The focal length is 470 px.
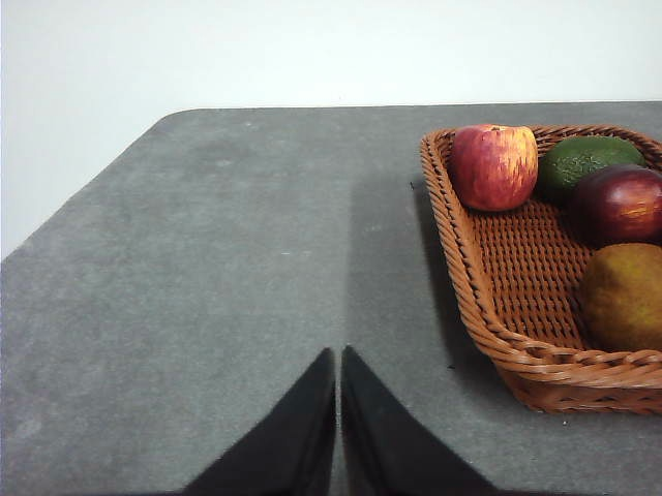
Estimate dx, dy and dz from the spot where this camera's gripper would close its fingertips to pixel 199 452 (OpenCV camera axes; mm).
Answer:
(-69, 69, 106)

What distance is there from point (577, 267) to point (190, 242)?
29.7cm

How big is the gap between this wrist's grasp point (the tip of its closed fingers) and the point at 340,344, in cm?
16.6

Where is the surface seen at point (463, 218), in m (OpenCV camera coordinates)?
(0.093, -0.022, 0.350)

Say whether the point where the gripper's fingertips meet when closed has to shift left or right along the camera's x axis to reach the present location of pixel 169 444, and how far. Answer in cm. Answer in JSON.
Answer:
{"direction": "left", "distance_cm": 8.5}

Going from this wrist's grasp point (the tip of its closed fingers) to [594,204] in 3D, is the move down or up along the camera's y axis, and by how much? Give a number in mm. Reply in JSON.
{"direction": "up", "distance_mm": 61}

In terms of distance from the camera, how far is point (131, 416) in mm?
247

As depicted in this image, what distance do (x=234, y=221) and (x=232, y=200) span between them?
0.041 m

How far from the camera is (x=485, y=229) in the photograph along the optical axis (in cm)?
37.7

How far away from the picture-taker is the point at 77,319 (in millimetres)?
312

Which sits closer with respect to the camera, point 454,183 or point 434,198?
point 434,198

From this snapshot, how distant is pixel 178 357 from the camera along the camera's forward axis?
0.926ft

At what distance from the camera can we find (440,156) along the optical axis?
15.62 inches

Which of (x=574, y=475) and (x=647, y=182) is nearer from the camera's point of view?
(x=574, y=475)

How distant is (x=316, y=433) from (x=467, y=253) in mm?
192

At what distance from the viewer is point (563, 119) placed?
626 millimetres

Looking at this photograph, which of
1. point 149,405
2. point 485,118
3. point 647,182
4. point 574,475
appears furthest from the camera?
point 485,118

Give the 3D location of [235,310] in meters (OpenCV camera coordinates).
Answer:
(-0.070, 0.042, 0.316)

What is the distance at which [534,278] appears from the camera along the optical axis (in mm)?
323

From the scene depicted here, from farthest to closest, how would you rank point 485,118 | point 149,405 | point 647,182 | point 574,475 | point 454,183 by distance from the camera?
1. point 485,118
2. point 454,183
3. point 647,182
4. point 149,405
5. point 574,475

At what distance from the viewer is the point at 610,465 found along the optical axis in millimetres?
218

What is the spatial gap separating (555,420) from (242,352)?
17.6 cm

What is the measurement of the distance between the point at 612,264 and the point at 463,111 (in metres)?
0.462

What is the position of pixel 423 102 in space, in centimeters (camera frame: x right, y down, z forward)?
(12.5, -21.6, 69.6)

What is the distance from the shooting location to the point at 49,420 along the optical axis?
0.246 m

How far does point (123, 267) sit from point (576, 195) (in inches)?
13.64

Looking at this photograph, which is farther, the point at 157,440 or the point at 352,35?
the point at 352,35
